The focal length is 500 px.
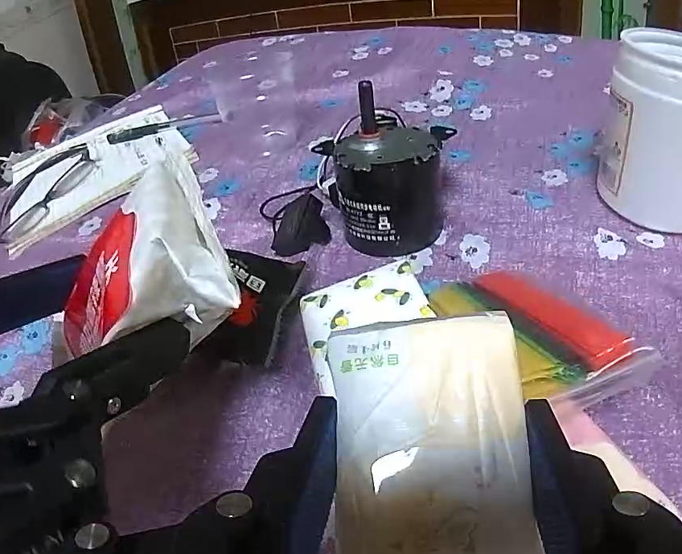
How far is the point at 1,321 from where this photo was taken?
0.557 feet

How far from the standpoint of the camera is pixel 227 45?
2.271ft

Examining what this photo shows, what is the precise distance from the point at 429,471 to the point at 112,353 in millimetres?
84

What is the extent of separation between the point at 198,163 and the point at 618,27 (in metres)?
1.181

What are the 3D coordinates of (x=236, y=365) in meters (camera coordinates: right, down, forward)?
(-0.048, 0.039, 0.218)

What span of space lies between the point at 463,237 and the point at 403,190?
4.4 centimetres

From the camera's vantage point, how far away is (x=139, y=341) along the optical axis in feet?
0.419

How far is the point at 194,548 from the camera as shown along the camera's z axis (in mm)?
67

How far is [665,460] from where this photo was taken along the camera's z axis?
0.471 ft

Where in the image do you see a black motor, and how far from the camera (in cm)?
(387, 197), 24.5 cm

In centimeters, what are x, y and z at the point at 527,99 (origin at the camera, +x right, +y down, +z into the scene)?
(15.5, -15.4, 38.4)

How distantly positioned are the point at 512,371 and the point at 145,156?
0.400 metres

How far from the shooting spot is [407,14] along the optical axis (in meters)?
1.034

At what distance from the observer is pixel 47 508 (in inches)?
2.95

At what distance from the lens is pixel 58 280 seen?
0.178 metres

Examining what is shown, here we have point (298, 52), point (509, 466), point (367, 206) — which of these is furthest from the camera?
point (298, 52)

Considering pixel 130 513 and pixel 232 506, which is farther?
pixel 130 513

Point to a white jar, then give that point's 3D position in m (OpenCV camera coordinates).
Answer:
[676,141], at (0.169, -0.071, 0.204)

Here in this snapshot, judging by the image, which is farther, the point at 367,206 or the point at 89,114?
the point at 89,114

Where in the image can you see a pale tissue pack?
[431, 454]

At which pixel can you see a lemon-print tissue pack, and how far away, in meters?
(367,297), 0.204 meters
